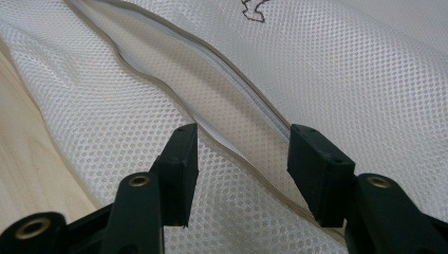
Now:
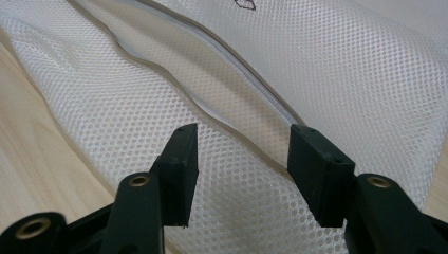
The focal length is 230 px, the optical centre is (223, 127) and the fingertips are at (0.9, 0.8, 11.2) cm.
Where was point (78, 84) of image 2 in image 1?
[77, 99]
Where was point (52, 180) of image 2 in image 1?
[45, 204]
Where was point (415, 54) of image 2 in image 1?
[422, 67]
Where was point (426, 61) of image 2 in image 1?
[432, 75]
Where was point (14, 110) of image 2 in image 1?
[10, 126]
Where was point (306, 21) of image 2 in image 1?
[318, 35]
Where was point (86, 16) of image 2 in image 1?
[88, 25]
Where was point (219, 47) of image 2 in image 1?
[222, 64]
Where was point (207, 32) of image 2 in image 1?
[211, 49]
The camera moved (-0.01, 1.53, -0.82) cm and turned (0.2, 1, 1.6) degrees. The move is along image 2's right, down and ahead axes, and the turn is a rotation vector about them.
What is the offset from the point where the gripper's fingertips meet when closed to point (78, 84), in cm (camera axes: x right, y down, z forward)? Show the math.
In image 1: (77, 99)
Lens distortion: small
Corrected for the turn = (77, 99) rotated by (-0.2, -1, -1.6) degrees = (71, 104)
Shift in y = 104 − 84 = 20 px
Pixels from centre = 104 − 127 = -23 px
Depth = (focal length × move down − pixels from centre × move ahead) / shift = (230 × 1.53 − (-23) × (-0.82)) / 20 = (351.9 − 18.86) / 20 = 333.04 / 20 = 16.7 cm
Right of the camera = (x − centre x) × depth / focal length = (78 − 223) × 16.7 / 230 = -10.5 cm
Down from the camera = (y − centre y) × depth / focal length = (84 − 127) × 16.7 / 230 = -3.1 cm
From the fingertips = (right, down, depth) − fingertips = (-10.5, -3.1, 16.7) − (0.9, 0.8, 11.2) = (-11.4, -3.9, 5.5) cm
Between the fingers? no
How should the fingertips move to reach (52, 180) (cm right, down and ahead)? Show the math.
In image 1: (45, 204)
Lens distortion: small
Corrected for the turn = (45, 204) rotated by (-0.2, -1, -1.6) degrees = (41, 211)
Shift in y = 211 − 180 = 31 px
Pixels from centre = 211 − 127 = 84 px
Depth = (focal length × move down − pixels from centre × move ahead) / shift = (230 × 1.53 − 84 × (-0.82)) / 31 = (351.9 − (-68.88)) / 31 = 420.78 / 31 = 13.6 cm
Right of the camera = (x − centre x) × depth / focal length = (52 − 223) × 13.6 / 230 = -10.1 cm
Down from the camera = (y − centre y) × depth / focal length = (180 − 127) × 13.6 / 230 = 3.1 cm
From the fingertips = (right, down, depth) − fingertips = (-10.1, 3.1, 13.6) − (0.9, 0.8, 11.2) = (-11.0, 2.3, 2.4) cm
Between the fingers? no
